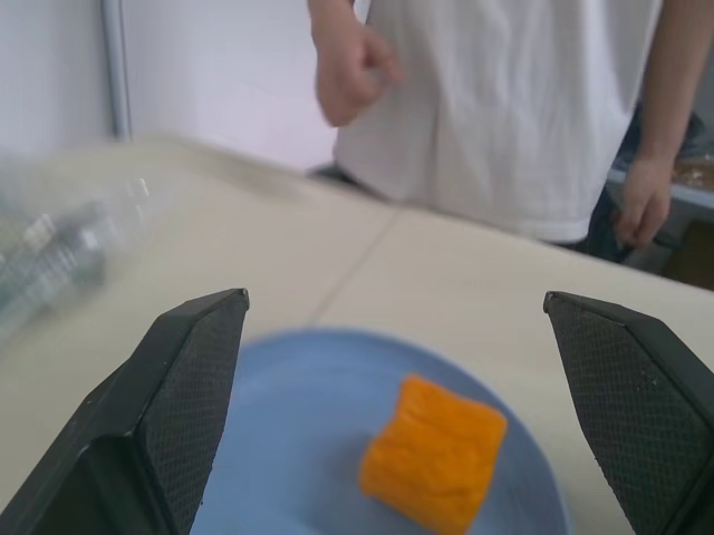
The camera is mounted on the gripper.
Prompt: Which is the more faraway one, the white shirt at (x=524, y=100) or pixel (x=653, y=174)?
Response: pixel (x=653, y=174)

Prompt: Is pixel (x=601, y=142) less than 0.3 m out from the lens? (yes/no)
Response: no

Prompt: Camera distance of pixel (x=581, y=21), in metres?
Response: approx. 0.440 m

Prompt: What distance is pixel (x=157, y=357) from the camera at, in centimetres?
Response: approx. 6.7 cm

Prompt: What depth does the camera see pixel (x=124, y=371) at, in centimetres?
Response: approx. 6.5 cm

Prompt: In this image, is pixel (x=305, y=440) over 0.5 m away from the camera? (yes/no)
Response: no

